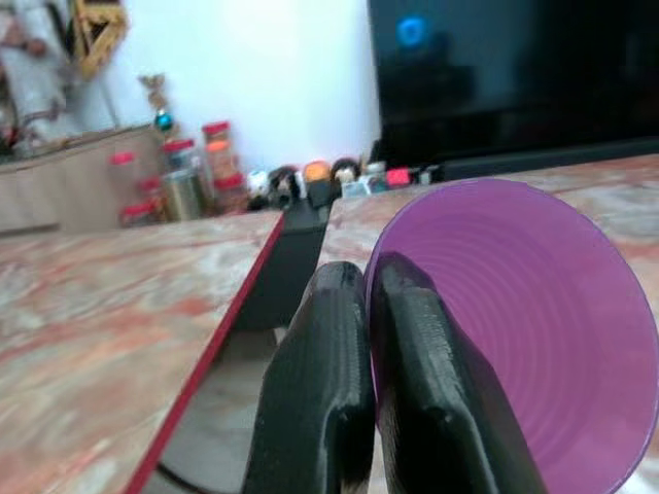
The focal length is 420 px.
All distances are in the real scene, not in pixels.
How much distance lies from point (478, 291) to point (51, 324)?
0.611 metres

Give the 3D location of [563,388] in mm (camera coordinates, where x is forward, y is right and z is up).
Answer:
(116, 65, -40)

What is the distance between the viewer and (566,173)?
0.827 m

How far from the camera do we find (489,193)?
4.48 inches

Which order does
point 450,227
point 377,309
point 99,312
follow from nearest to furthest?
point 377,309
point 450,227
point 99,312

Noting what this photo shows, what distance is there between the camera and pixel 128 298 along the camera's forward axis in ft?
1.967

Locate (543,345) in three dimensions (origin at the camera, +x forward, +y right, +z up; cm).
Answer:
(12.5, 6.4, -3.0)

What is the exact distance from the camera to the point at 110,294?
0.622m

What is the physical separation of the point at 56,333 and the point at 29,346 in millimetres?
30

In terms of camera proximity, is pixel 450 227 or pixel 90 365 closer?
pixel 450 227

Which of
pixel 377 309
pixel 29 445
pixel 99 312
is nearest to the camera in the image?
pixel 377 309

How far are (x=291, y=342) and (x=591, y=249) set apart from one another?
0.090m

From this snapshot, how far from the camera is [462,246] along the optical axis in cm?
13.1

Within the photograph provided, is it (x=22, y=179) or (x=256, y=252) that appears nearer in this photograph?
(x=256, y=252)

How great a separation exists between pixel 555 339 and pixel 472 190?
52mm

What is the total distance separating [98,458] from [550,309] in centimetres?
36.0

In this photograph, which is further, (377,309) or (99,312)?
(99,312)

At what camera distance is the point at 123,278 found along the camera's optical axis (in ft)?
2.225

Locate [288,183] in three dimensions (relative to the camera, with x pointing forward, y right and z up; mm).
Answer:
(1443, -144, 219)

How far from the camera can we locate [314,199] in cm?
135.1

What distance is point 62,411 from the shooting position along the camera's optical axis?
39.4 centimetres

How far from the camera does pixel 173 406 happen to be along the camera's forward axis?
14.84 inches

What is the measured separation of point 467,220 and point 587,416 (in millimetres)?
60
